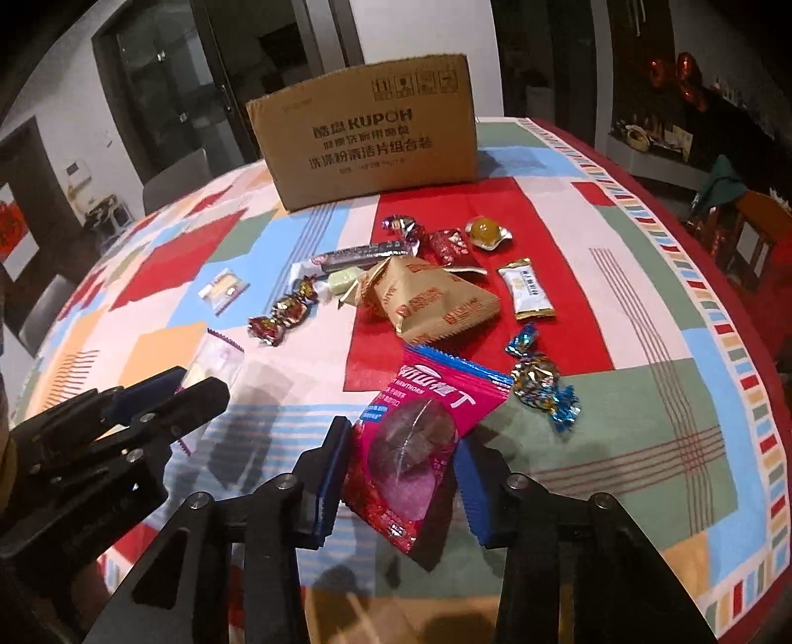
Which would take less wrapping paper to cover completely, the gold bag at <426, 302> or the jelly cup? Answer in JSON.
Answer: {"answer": "the jelly cup"}
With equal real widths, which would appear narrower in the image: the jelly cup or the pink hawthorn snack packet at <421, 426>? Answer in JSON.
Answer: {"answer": "the jelly cup"}
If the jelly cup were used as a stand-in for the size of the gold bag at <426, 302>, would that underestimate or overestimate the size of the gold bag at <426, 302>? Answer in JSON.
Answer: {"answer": "underestimate"}
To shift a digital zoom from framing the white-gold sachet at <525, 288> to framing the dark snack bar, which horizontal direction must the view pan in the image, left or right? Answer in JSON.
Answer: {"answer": "left"}
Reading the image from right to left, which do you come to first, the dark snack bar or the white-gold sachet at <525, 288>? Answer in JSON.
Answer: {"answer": "the white-gold sachet"}
